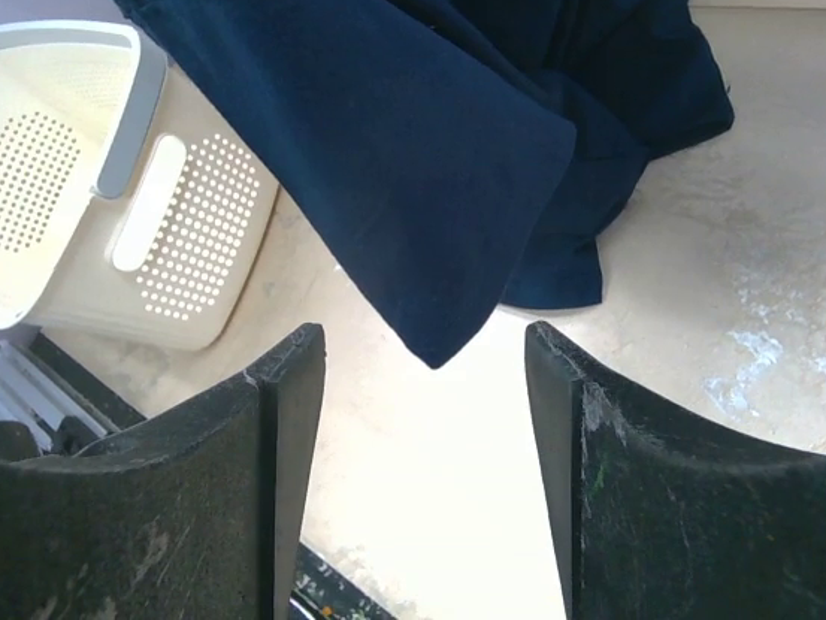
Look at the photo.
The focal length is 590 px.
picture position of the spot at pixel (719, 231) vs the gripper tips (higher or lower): higher
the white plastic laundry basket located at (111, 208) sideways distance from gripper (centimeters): left 24
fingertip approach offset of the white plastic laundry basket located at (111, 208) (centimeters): 24
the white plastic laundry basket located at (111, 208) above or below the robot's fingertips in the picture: above
